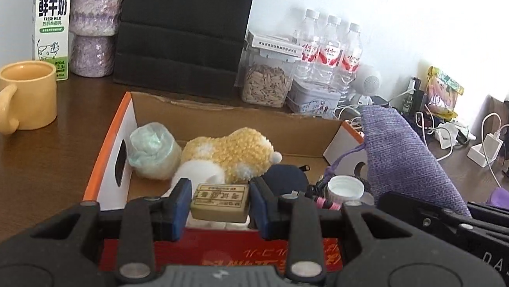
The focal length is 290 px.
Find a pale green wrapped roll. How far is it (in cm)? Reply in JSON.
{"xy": [153, 149], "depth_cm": 30.0}
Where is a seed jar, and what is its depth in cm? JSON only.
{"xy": [267, 82], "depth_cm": 60.5}
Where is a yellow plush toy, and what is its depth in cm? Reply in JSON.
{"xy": [227, 152], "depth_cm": 30.0}
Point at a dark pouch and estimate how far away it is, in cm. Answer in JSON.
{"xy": [285, 177], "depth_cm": 32.0}
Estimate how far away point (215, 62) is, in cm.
58.5
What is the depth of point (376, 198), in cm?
16.7
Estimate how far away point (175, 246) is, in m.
0.188
